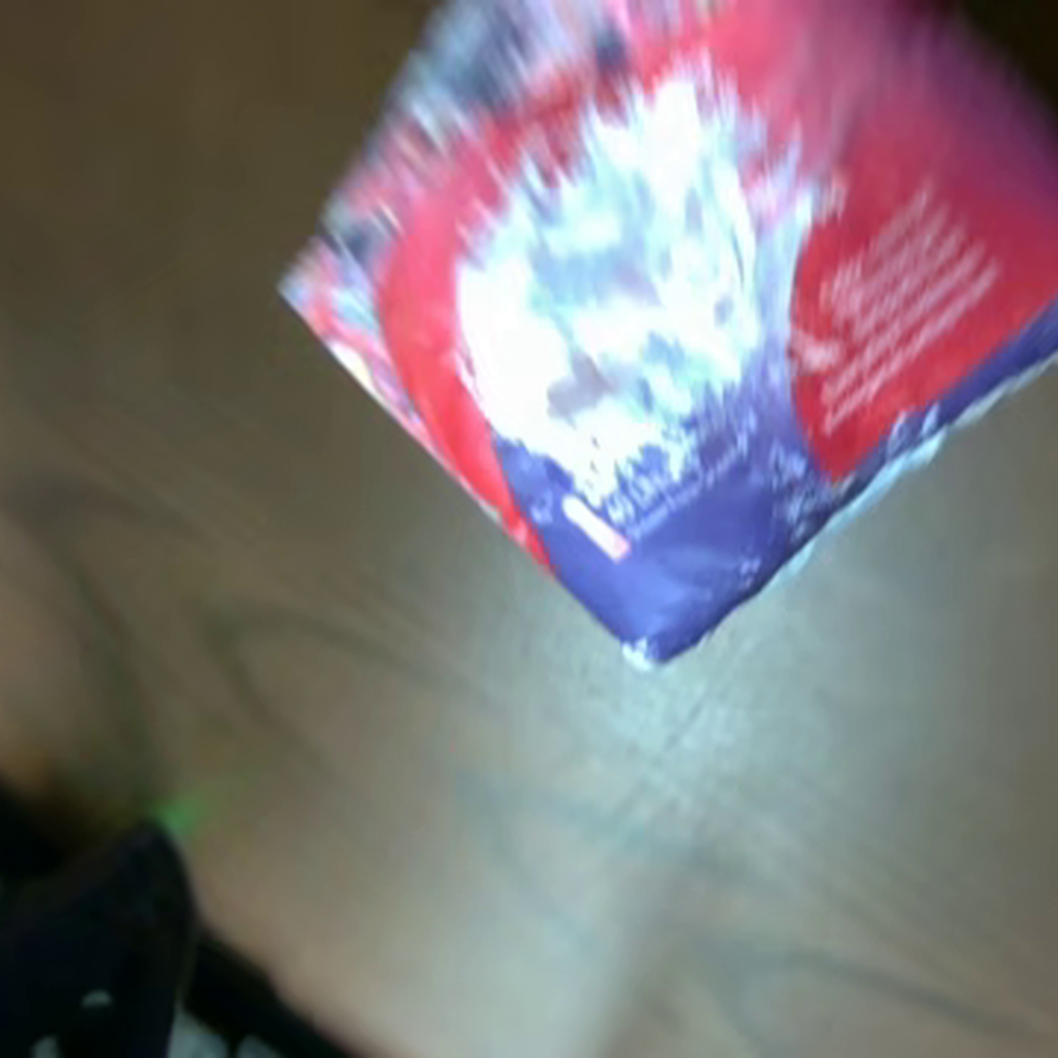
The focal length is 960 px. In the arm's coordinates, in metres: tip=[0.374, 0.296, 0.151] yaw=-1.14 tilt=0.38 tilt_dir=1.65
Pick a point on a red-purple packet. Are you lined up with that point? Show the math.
Red-purple packet: at (724, 224)
Going straight down, the gripper lands at: (823, 558)
Error right in the image ≈ -0.020 m
Error up in the image ≈ 0.063 m
Image right, in the arm's axes = (cos(yaw), sin(yaw)) = (cos(-1.14), sin(-1.14)) = (0.418, -0.909)
Image up, in the arm's axes = (-sin(yaw), cos(yaw)) = (0.909, 0.418)
Move = error right · image right + error up · image up = -0.020 · (0.418, -0.909) + 0.063 · (0.909, 0.418) = (0.049, 0.045) m
Target = tip + move = (0.374, 0.296) + (0.049, 0.045) = (0.423, 0.341) m
Length of the move = √(0.049² + 0.045²) = 0.067 m
Lined up (within 0.02 m)? 0.067 ≥ 0.02, so no
